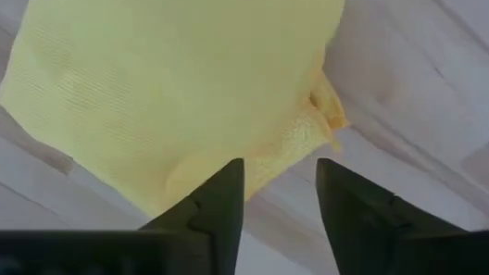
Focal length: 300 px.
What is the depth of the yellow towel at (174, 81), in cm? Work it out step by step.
Actual span ~ 17.1 cm
Opposite edges: (3, 81), (327, 81)
Apparent span = 327 - 3 = 324 px
Depth = focal length * actual span / apparent span = 300 * 17.1 / 324 = 15.8 cm
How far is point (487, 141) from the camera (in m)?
0.164
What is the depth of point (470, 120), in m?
0.160
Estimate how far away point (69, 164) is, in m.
0.209
